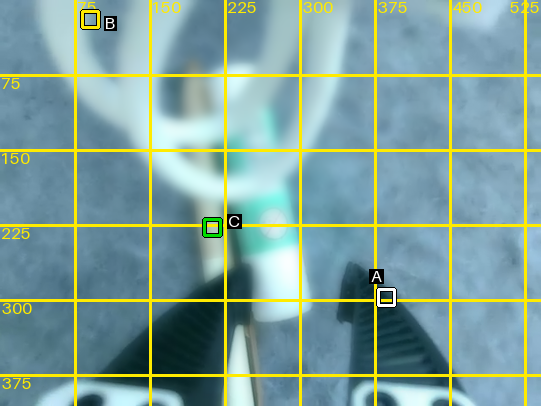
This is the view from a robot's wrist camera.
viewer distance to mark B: 0.140m
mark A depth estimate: 0.107m
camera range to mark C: 0.128m
